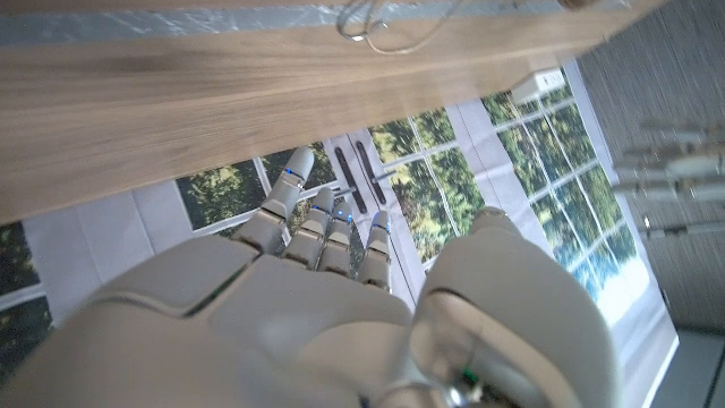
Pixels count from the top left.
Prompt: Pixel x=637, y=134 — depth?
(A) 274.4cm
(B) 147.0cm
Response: B

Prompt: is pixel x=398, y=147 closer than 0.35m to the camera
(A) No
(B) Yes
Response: A

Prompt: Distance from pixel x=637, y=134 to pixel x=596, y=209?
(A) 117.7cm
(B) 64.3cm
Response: A

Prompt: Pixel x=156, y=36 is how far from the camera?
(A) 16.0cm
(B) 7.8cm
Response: A

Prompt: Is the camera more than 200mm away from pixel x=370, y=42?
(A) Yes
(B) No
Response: A

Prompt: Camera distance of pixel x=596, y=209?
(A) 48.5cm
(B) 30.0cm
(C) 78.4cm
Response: C

